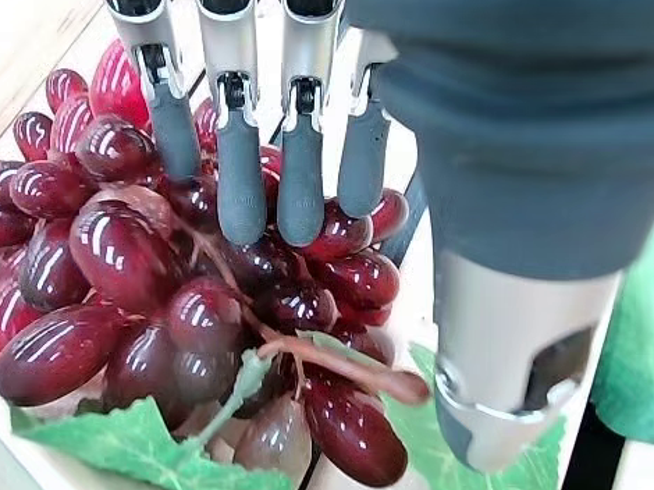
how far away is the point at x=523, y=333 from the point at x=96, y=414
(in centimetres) 8.9cm.
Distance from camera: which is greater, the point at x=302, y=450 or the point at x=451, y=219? The point at x=302, y=450.
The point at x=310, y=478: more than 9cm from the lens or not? Yes.
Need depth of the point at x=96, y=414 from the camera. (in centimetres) 9.5cm.
